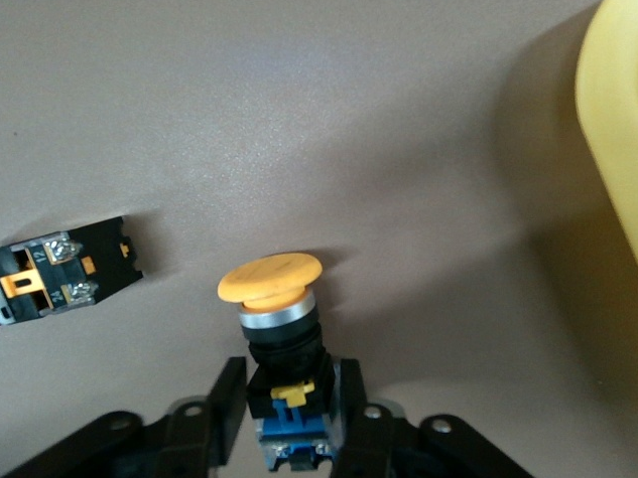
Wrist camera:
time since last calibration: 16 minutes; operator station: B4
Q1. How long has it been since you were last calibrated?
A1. 16 minutes

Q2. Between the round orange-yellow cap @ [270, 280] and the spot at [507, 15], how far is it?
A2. 120 mm

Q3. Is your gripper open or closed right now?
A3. It is closed around the push-button switch.

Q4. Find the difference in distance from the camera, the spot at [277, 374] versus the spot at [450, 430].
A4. 35 mm

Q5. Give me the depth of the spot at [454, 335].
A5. 159 mm

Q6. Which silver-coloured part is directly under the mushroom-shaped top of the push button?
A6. Ring

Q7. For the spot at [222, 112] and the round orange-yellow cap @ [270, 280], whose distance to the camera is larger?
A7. the spot at [222, 112]

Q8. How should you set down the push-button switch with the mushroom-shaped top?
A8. Gently, without pressing its top

